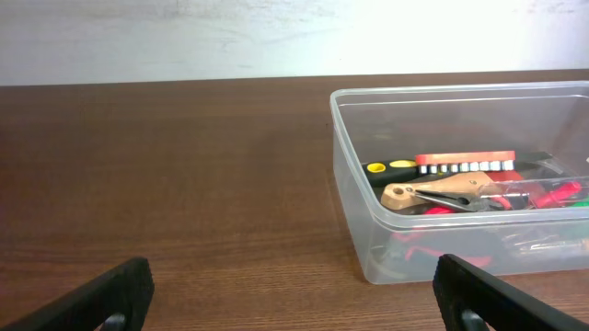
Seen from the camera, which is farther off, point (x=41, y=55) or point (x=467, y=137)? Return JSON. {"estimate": "point (x=41, y=55)"}
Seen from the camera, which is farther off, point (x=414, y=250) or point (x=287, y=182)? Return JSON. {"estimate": "point (x=287, y=182)"}
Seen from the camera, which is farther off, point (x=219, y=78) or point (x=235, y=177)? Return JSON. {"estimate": "point (x=219, y=78)"}
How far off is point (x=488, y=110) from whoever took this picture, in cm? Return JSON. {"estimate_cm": 34.3}
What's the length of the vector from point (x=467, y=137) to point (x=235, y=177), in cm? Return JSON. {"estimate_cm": 29.1}
